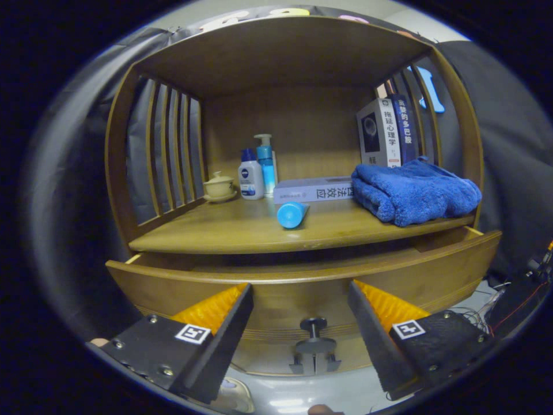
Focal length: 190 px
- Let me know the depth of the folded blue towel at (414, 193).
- about 6.7 inches
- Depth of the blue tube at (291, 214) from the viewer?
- about 8.9 inches
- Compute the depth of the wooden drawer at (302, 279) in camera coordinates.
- about 5.4 inches
